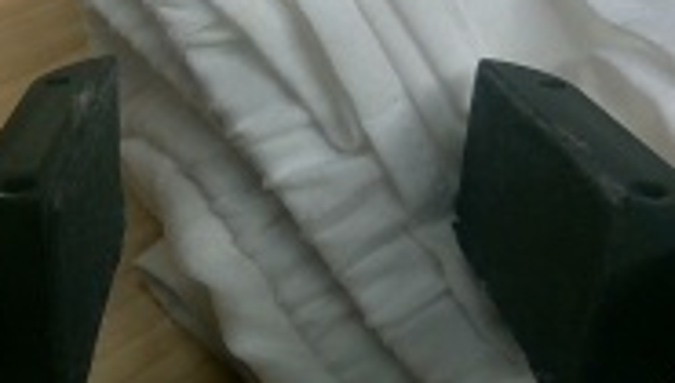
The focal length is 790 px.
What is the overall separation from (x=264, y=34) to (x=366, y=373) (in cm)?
4.5

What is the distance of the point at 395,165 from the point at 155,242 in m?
0.05

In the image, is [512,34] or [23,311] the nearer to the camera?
[23,311]

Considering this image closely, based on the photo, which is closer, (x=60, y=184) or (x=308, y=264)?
(x=60, y=184)

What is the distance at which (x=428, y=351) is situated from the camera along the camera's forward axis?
0.320 feet

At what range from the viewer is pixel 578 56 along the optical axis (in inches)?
4.62

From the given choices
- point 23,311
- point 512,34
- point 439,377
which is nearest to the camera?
point 23,311

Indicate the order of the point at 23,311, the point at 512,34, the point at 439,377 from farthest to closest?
the point at 512,34 → the point at 439,377 → the point at 23,311

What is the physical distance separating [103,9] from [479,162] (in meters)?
0.06

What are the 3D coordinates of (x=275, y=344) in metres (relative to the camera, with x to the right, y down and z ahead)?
(-0.008, 0.019, 0.102)

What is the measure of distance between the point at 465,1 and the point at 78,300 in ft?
0.24

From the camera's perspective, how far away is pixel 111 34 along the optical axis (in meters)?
0.13

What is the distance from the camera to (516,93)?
9.3 centimetres

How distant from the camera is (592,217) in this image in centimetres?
7.8

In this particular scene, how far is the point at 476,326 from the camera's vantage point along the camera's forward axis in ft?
0.33

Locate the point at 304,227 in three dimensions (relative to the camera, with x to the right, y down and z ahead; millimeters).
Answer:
(-4, 4, 100)

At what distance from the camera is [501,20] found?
0.12 metres

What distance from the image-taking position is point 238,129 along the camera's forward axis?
102 millimetres

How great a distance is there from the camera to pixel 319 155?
0.10m

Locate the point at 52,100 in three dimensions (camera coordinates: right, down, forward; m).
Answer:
(-0.033, -0.010, 0.088)

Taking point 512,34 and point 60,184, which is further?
point 512,34

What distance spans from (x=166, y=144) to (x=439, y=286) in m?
0.05
